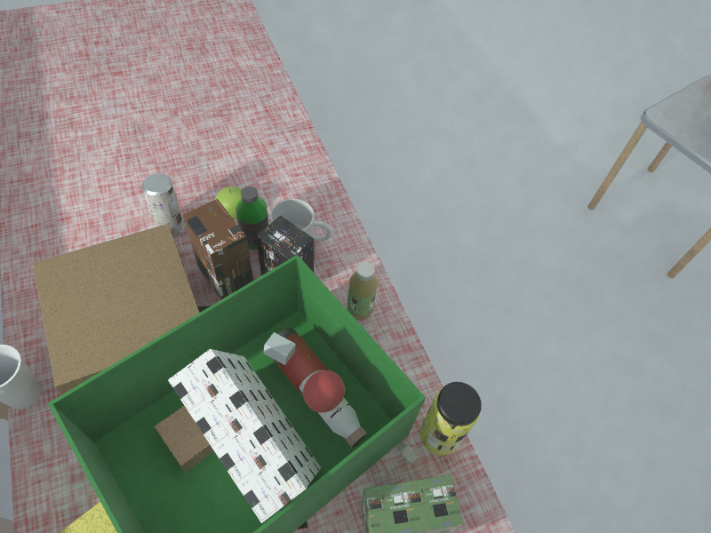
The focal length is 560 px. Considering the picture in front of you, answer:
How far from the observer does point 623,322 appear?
190.3 centimetres

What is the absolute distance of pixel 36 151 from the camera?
3.940ft

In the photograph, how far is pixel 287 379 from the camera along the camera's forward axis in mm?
945

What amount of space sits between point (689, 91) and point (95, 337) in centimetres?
197.7

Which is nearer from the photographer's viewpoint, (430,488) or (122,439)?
(430,488)

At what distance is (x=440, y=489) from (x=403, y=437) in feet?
0.380

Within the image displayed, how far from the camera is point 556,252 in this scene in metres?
2.052

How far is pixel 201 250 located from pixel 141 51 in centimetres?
75.3

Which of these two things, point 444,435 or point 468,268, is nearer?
point 444,435

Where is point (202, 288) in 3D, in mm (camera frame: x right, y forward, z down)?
(-285, 1037, 40)

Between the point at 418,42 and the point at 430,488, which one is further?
the point at 418,42

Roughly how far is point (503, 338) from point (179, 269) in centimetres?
120.0

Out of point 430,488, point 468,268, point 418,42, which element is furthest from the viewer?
point 418,42

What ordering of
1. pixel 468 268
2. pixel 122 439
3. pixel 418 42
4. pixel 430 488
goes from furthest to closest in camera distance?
pixel 418 42
pixel 468 268
pixel 122 439
pixel 430 488

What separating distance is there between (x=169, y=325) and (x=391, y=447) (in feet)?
1.324

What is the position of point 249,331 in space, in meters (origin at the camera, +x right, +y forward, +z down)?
(-0.181, 0.951, 0.111)

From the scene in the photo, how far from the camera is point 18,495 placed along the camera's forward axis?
32.25 inches

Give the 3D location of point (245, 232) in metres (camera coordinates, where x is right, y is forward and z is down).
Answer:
(-0.207, 1.051, -0.064)

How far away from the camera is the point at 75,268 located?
3.107 feet

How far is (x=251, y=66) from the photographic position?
1412mm

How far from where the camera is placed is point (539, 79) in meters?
2.627

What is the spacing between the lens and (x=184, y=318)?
90.8 cm

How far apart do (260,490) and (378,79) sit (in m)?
2.195
